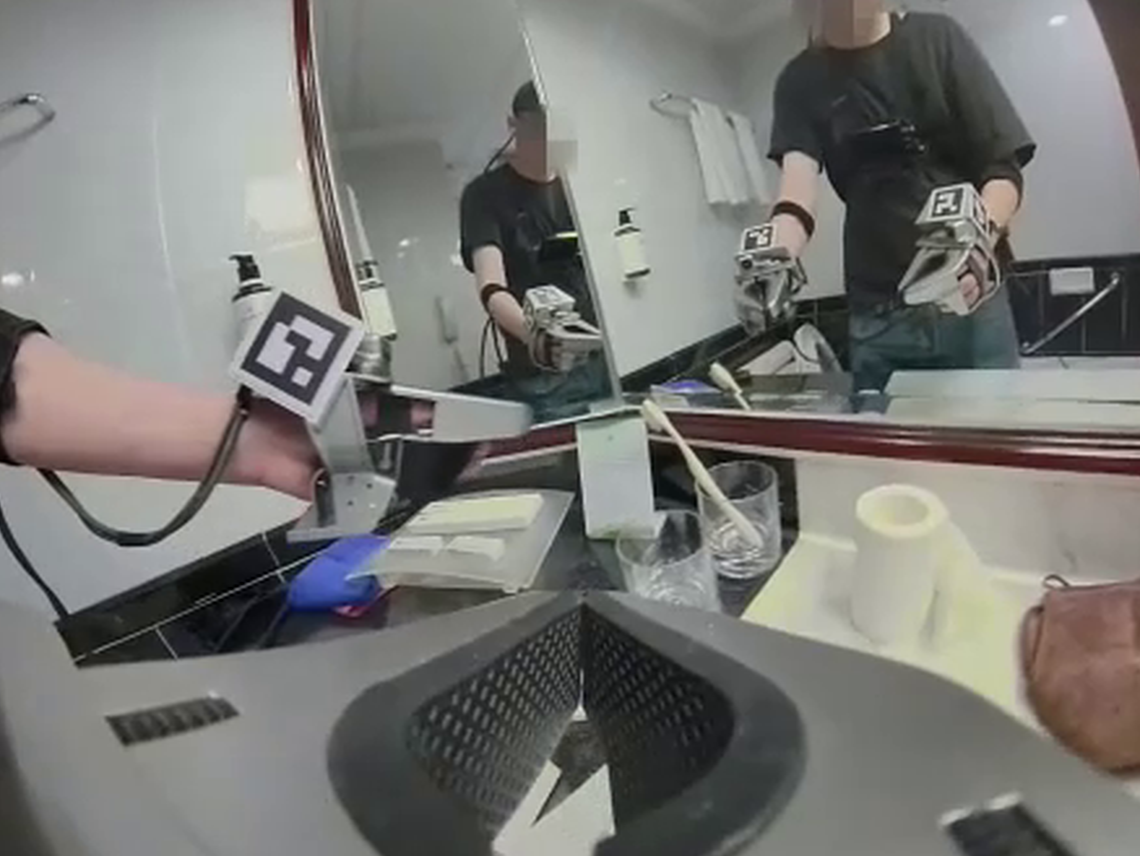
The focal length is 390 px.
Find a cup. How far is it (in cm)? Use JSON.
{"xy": [691, 584], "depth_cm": 28.8}
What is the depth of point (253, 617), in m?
0.402
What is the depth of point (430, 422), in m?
0.244
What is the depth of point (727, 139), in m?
1.193
